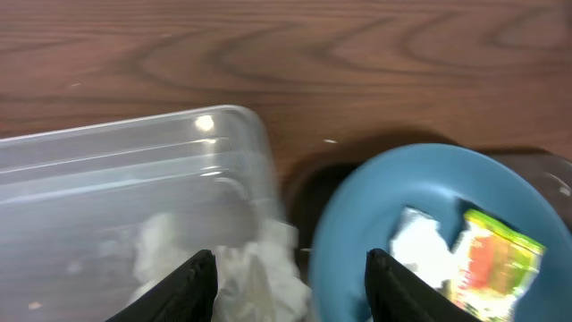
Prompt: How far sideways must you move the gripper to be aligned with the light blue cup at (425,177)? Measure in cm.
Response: 12.1 right

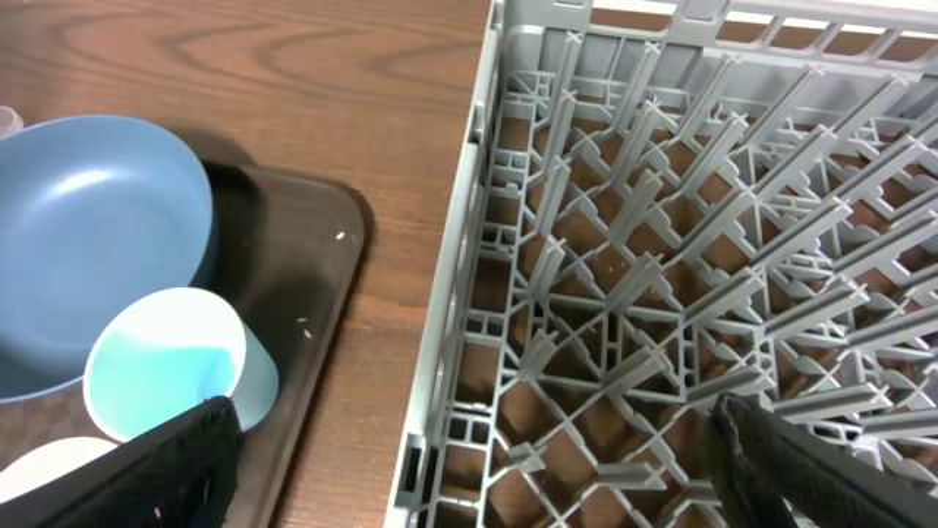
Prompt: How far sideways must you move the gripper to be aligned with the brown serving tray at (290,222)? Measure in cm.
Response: 13.4 left

